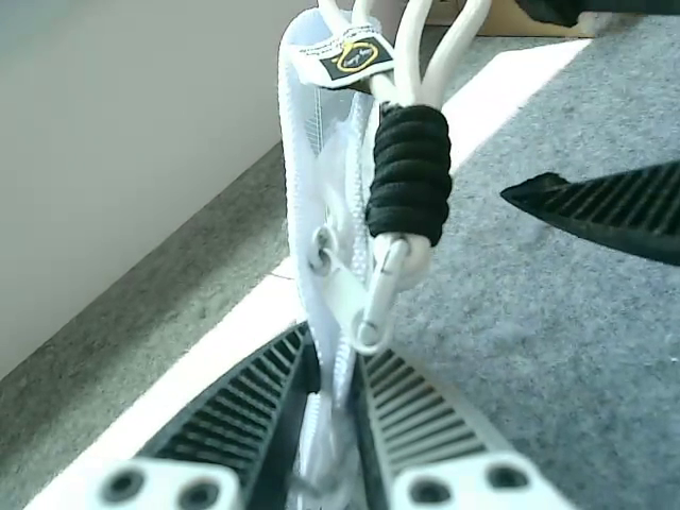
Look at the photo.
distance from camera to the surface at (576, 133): 36.2 cm
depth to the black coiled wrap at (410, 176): 9.9 cm
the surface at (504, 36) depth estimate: 49.5 cm
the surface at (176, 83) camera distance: 44.9 cm
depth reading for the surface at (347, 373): 12.0 cm
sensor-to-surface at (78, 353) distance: 42.6 cm
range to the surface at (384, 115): 11.0 cm
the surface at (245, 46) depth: 47.7 cm
